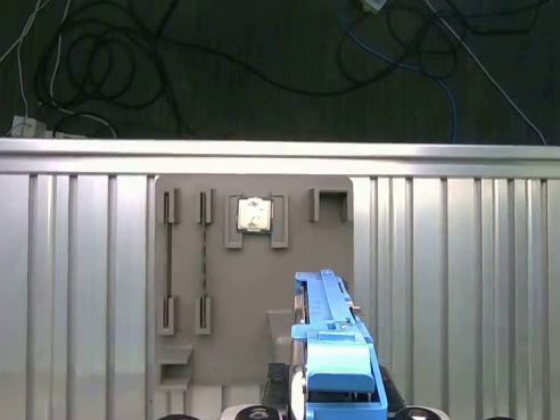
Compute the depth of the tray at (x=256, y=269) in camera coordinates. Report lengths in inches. 18.6 in
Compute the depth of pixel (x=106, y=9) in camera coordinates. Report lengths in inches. 51.7 in
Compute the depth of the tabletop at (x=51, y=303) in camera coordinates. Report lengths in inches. 18.6 in
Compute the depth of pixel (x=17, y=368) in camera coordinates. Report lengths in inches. 18.5 in
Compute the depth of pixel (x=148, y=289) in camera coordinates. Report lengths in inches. 18.8 in
